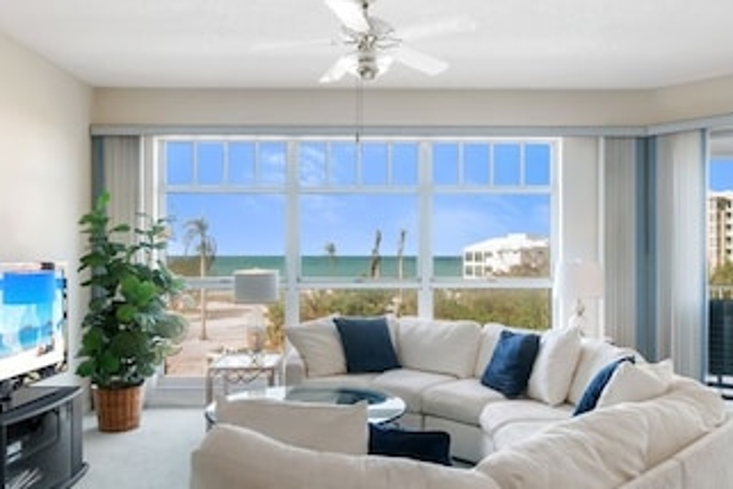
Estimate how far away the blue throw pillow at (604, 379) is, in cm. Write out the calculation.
Opposite edges: (625, 356), (574, 416)
Actual size ≈ 39.5 cm
Apparent size = √((625 − 574)² + (416 − 356)²) = 79 px
Focal length ≈ 650 px
Distance from the camera = focal length × actual size / apparent size = 650 × 39.5 / 79 = 325.0 cm
